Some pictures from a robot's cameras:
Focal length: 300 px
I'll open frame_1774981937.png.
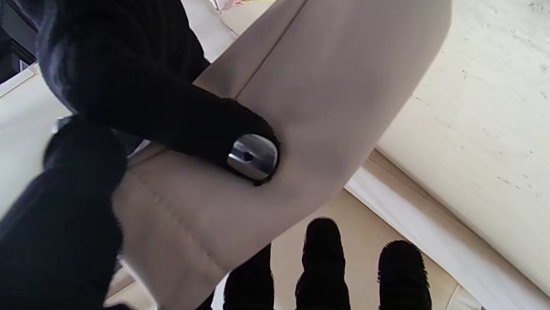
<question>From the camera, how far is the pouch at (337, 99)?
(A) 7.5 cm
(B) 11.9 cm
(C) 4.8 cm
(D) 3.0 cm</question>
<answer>(B)</answer>
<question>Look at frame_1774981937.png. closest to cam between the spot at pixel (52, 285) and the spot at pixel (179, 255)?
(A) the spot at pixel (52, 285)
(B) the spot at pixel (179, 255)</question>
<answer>(A)</answer>
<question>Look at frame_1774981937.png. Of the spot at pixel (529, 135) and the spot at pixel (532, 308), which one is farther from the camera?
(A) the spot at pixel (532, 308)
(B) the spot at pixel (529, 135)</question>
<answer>(A)</answer>
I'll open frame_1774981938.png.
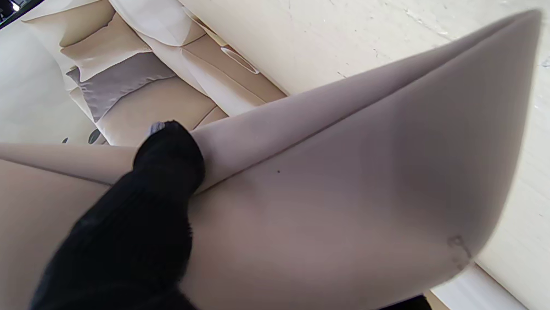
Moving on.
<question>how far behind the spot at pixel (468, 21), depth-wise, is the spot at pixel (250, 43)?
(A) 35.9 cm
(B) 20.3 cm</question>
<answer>(A)</answer>
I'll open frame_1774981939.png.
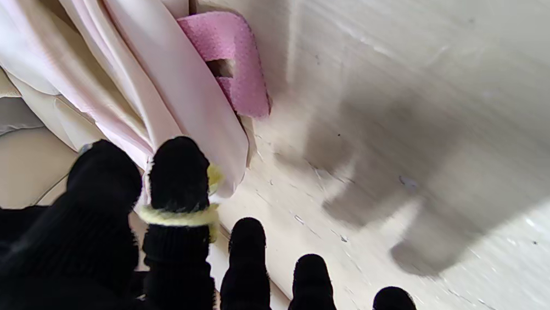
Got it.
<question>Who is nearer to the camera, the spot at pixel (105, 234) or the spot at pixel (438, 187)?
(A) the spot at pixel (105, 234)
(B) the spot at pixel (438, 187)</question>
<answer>(A)</answer>
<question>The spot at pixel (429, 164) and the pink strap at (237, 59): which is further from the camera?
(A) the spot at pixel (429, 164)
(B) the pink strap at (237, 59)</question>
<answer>(B)</answer>
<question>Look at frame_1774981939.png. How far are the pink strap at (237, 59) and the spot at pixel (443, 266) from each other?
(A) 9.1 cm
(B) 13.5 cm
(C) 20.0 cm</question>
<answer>(B)</answer>
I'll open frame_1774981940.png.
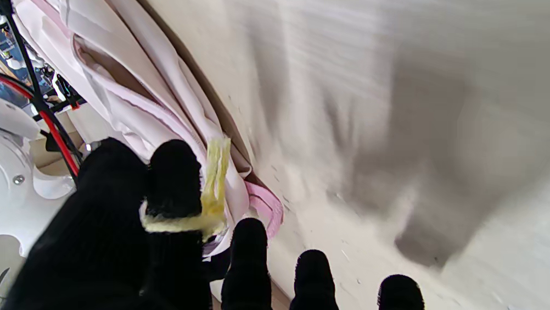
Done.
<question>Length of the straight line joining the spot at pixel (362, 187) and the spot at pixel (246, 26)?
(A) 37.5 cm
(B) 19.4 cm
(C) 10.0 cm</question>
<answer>(C)</answer>
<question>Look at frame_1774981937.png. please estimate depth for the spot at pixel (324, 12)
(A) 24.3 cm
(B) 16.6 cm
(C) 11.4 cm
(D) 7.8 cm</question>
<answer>(C)</answer>
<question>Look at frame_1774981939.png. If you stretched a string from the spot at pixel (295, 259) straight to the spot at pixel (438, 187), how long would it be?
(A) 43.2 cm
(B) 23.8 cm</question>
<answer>(B)</answer>
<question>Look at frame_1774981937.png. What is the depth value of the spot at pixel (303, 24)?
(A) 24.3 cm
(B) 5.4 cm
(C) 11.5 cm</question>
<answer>(C)</answer>
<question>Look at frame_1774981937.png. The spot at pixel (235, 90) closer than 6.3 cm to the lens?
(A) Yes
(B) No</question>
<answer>(B)</answer>
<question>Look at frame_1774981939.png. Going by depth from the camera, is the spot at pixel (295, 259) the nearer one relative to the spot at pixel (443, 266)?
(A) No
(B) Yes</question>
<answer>(A)</answer>
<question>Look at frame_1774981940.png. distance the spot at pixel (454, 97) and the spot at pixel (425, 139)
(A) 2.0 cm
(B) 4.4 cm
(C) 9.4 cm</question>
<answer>(A)</answer>
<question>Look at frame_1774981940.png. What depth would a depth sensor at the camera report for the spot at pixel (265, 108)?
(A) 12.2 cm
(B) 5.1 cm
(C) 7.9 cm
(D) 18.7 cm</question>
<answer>(D)</answer>
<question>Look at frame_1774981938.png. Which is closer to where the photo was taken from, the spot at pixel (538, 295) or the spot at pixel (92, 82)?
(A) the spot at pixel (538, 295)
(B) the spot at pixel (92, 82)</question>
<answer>(A)</answer>
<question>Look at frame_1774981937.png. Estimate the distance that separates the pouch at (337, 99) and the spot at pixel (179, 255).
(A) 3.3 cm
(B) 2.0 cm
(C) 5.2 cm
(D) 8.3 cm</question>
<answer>(D)</answer>
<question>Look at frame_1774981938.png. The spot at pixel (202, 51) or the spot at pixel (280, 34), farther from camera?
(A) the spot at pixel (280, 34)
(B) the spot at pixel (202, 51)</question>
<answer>(B)</answer>
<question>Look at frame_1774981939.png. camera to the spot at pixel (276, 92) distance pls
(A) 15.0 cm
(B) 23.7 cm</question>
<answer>(A)</answer>
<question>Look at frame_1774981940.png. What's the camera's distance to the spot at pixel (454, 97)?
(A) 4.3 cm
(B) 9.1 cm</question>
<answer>(B)</answer>
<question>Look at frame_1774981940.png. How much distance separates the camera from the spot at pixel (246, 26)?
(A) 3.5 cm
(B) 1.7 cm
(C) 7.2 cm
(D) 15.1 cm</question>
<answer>(D)</answer>
